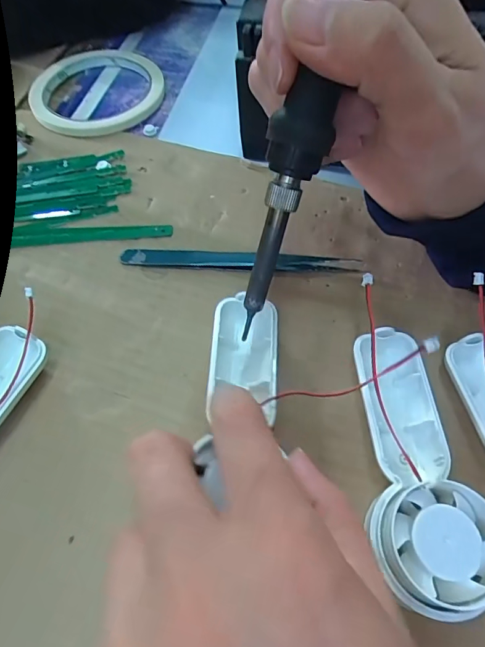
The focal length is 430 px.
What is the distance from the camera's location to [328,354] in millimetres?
218

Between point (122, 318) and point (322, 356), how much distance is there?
0.105m

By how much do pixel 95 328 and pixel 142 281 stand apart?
0.036 meters

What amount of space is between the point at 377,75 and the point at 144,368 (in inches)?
6.13

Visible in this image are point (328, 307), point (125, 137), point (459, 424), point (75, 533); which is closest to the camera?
point (75, 533)

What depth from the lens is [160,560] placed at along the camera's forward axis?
0.107 metres

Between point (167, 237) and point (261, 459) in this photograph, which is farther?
point (167, 237)

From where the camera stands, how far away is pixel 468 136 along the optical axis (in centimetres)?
14.3

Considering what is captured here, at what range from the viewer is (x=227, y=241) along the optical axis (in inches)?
9.69

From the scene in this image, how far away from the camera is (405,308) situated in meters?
0.229

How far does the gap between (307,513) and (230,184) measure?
20.9cm

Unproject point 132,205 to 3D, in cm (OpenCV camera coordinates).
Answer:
(-6.7, -7.1, 26.3)

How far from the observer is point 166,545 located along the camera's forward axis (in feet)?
0.356

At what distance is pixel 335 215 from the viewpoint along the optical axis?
257 millimetres

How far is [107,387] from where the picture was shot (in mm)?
208

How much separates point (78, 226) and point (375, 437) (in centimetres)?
19.8

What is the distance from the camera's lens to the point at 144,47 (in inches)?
13.79

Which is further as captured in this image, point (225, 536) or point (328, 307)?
point (328, 307)

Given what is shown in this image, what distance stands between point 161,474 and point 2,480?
110 millimetres

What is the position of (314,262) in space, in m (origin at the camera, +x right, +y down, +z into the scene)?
(0.039, -0.033, 0.234)

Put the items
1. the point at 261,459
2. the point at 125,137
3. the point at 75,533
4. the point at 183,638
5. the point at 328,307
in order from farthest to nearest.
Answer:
the point at 125,137, the point at 328,307, the point at 75,533, the point at 261,459, the point at 183,638

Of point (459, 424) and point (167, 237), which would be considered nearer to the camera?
point (459, 424)

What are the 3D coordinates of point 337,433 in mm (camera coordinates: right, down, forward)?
(43, 50, 197)
